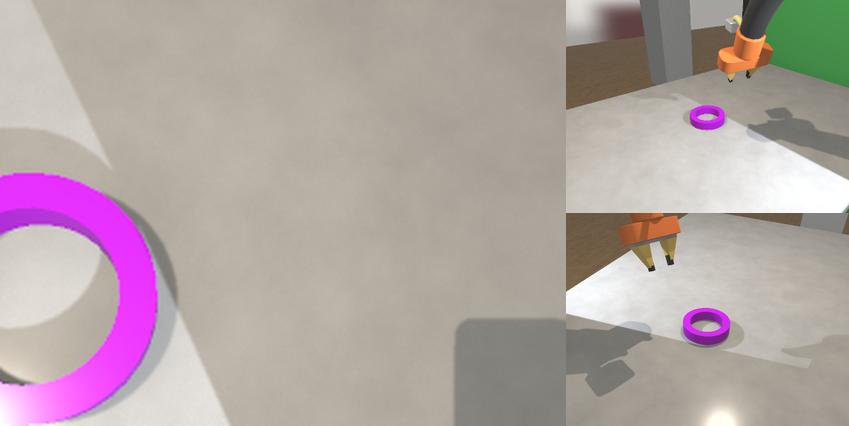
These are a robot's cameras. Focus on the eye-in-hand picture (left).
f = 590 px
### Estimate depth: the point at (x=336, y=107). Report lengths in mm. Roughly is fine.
I'd say 318 mm.

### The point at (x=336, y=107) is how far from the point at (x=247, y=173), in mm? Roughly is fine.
That's roughly 60 mm.

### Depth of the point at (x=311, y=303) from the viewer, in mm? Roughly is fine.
Depth: 282 mm.

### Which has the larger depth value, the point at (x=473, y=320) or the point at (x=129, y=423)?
The point at (x=473, y=320), I'd say.

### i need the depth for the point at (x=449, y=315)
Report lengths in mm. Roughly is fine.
That's 294 mm.

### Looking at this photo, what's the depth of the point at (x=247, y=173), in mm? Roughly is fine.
About 297 mm from the camera.

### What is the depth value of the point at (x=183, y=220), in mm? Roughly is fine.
It's 282 mm away.

